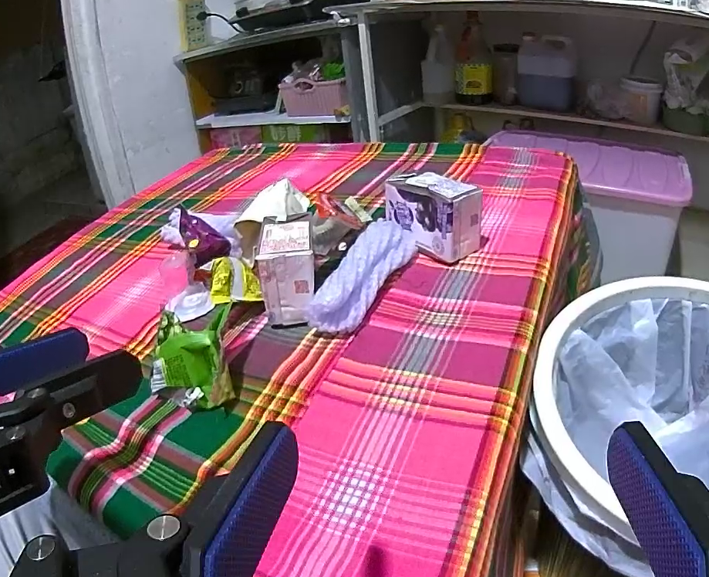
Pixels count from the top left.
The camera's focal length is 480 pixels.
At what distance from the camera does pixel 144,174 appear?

Maybe 148.4cm.

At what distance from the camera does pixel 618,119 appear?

Maybe 106.4cm.

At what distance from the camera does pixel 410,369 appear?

Maybe 26.3cm.

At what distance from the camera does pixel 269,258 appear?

Maybe 29.3cm.

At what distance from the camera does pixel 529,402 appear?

Maybe 26.3cm.

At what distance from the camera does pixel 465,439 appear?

Maybe 21.5cm.

